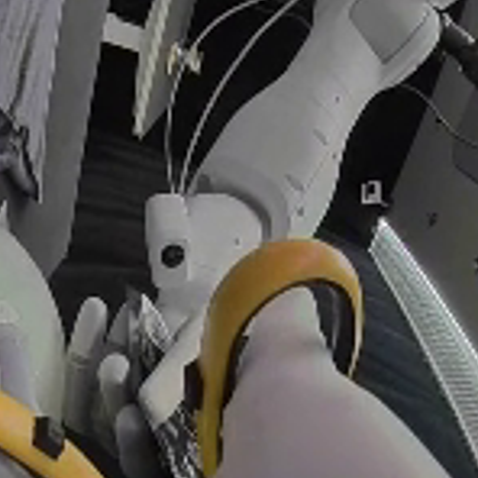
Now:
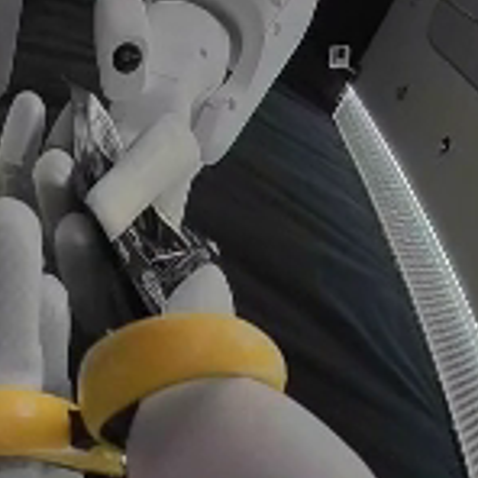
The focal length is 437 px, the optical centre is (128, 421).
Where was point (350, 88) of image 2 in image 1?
[383, 222]
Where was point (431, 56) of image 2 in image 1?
[457, 178]
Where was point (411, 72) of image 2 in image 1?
[440, 199]
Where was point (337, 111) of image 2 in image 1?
[372, 244]
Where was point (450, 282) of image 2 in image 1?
out of view
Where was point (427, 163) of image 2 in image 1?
[464, 285]
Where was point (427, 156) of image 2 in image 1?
[463, 278]
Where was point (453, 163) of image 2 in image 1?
out of view
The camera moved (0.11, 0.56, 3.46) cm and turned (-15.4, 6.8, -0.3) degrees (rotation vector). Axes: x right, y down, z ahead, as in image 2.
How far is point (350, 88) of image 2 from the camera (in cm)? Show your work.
Same point in image 1: (383, 222)
Lens distortion: too large to triangulate
Estimated depth ~ 227.5 cm
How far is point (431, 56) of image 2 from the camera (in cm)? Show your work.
Same point in image 1: (457, 178)
Lens distortion: too large to triangulate
Estimated depth ~ 167.6 cm
